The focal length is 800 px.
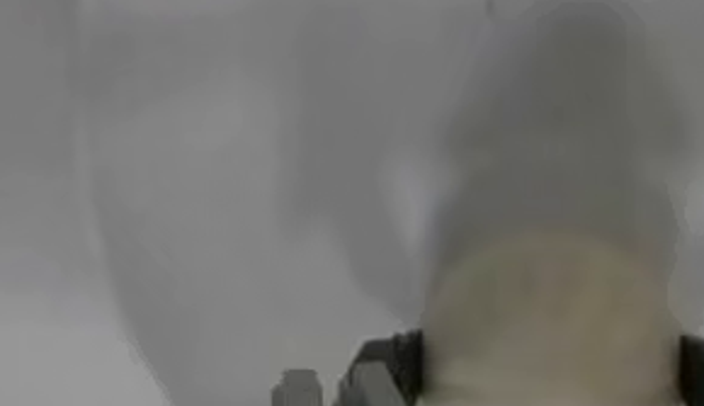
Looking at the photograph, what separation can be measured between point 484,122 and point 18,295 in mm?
148

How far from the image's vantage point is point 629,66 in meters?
0.23

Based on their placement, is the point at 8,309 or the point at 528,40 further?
the point at 8,309

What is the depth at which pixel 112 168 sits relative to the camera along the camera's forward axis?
0.823ft

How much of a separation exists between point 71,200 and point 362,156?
0.289 ft

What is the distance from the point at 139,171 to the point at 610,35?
143 millimetres

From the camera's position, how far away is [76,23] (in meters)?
0.25

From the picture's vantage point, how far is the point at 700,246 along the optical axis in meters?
0.23

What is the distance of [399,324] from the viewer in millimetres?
243

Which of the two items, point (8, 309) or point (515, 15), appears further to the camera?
point (8, 309)

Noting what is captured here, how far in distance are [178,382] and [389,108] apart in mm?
104

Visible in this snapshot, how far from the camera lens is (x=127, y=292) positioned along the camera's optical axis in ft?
0.83

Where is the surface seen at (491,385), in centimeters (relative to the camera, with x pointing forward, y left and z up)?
(23.0, -4.1, -5.3)

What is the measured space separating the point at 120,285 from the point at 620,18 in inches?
6.61

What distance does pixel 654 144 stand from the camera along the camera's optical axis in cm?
22.6

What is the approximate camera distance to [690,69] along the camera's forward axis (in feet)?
0.73

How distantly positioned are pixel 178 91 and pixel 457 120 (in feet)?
0.26

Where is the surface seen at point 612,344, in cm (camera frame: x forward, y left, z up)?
(22.4, -7.6, -4.1)

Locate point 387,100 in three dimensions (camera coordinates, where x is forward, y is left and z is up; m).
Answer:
(0.236, -0.011, 0.030)

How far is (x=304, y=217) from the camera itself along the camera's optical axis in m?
0.24
